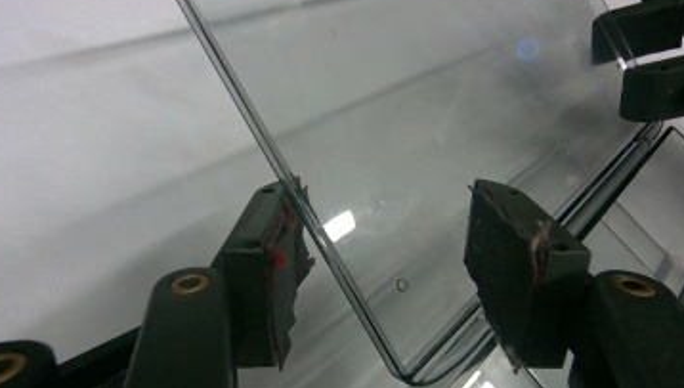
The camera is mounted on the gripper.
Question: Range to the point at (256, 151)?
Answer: 16 centimetres

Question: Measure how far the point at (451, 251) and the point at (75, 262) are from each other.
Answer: 13 centimetres

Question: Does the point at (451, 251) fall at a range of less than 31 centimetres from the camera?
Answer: yes

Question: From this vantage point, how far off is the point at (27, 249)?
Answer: 12 centimetres

